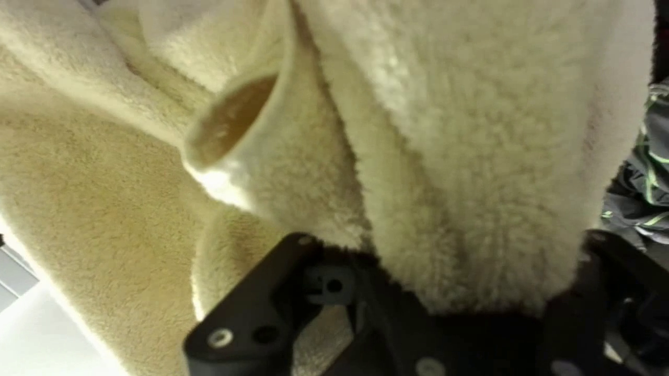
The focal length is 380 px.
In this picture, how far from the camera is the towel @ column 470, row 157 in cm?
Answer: 8.6 cm
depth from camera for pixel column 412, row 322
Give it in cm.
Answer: 8.2 cm
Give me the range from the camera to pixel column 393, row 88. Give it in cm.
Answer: 8.6 cm
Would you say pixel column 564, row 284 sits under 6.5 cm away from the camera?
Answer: No
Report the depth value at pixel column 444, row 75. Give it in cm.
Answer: 8.3 cm
